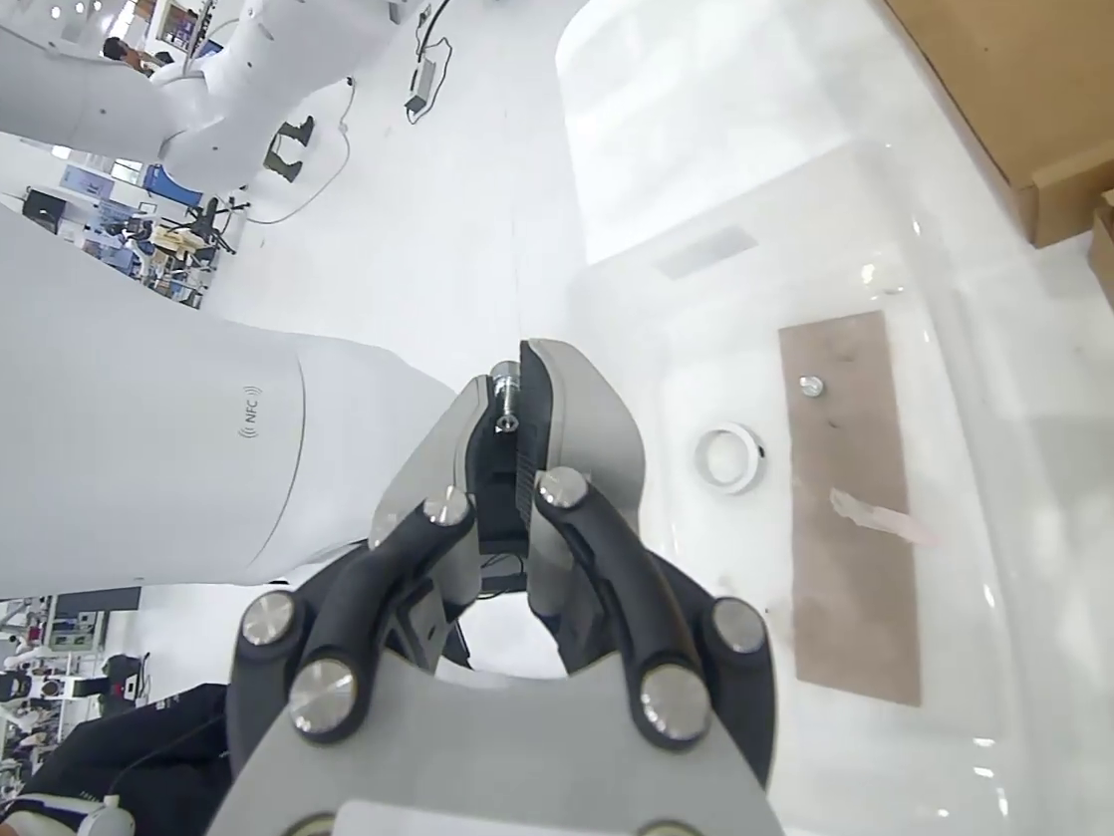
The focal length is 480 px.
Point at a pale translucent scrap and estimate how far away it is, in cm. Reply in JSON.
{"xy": [877, 520], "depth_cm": 26.1}
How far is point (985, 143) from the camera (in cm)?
24.4
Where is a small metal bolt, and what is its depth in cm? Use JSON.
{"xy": [503, 386], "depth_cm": 12.6}
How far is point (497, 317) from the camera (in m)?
1.654
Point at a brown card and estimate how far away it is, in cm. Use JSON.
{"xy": [852, 568], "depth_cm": 26.4}
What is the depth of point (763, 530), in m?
0.301
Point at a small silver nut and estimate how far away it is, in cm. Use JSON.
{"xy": [810, 386], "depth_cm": 30.0}
